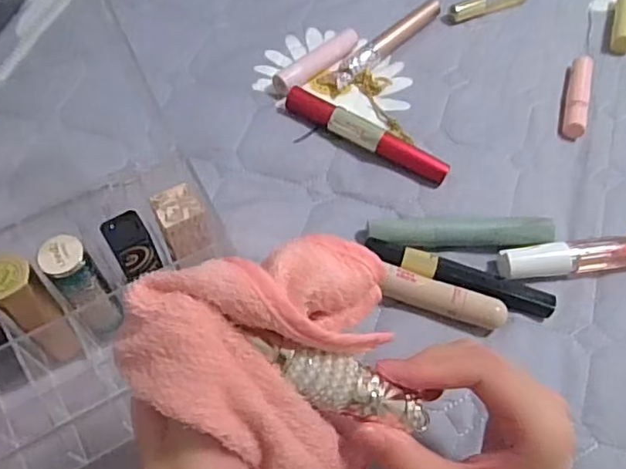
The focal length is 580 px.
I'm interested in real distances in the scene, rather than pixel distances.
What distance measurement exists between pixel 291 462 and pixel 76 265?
0.149 meters

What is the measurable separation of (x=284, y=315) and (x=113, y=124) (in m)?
0.298

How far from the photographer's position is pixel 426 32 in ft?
1.624

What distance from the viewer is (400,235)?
1.242ft

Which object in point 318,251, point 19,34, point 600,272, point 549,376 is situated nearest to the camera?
point 318,251

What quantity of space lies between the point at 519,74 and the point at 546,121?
5.1cm

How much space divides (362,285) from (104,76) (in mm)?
333

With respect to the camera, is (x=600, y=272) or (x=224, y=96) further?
(x=224, y=96)

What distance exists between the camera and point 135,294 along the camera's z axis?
0.193m

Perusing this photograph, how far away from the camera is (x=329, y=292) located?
0.663ft

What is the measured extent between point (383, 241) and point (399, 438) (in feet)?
0.567

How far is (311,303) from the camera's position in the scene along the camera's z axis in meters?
0.201

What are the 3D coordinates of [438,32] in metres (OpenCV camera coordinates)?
(0.107, -0.172, 0.497)

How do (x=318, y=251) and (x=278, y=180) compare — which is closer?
(x=318, y=251)

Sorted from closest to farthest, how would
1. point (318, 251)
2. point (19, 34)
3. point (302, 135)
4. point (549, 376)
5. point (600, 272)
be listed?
point (318, 251), point (549, 376), point (600, 272), point (302, 135), point (19, 34)

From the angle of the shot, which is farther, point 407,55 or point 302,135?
point 407,55

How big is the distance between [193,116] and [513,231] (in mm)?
246

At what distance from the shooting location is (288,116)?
436 millimetres

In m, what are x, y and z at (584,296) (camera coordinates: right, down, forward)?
(0.182, 0.042, 0.380)

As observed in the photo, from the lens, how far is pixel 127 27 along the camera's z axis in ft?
1.585

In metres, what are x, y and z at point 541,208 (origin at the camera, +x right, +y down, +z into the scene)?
(0.165, -0.018, 0.414)

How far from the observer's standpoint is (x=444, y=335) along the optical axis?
1.160 ft

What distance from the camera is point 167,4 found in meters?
0.499
